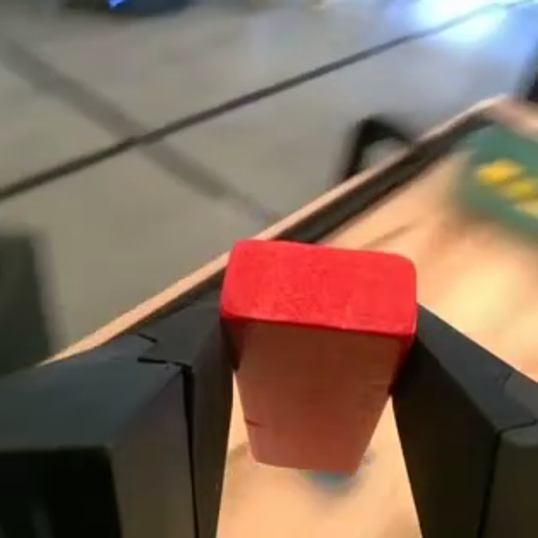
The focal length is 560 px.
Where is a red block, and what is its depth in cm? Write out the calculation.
Pixel: (317, 300)
Edges: (236, 349), (398, 367)
Span in pixels = sqrt((398 - 236)**2 + (367 - 349)**2) = 163 px
Real span ~ 2.8 cm
Depth = focal length * real span / span in pixels = 560 * 2.8 / 163 = 9.6 cm
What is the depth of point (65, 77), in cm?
275.1
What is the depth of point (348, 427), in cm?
12.2
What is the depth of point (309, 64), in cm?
320.2
